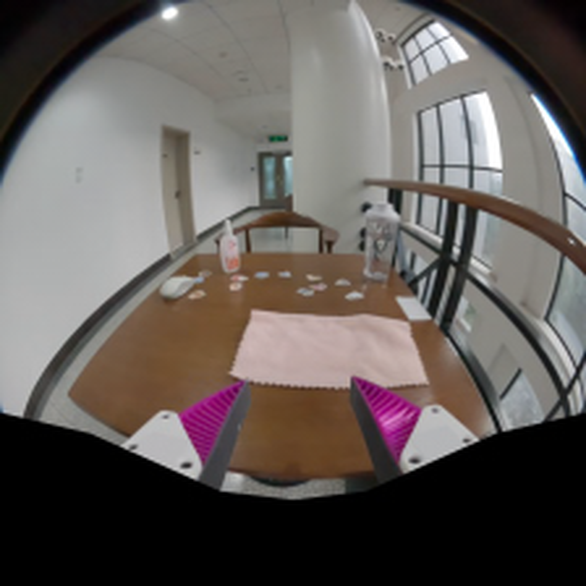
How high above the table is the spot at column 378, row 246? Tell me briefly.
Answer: It's 10.3 centimeters up.
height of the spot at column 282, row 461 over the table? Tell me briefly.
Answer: It's 0.0 centimeters up.
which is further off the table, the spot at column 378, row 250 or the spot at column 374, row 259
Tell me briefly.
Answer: The spot at column 378, row 250 is higher.
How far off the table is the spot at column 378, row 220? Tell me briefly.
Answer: Its height is 16.2 centimeters.
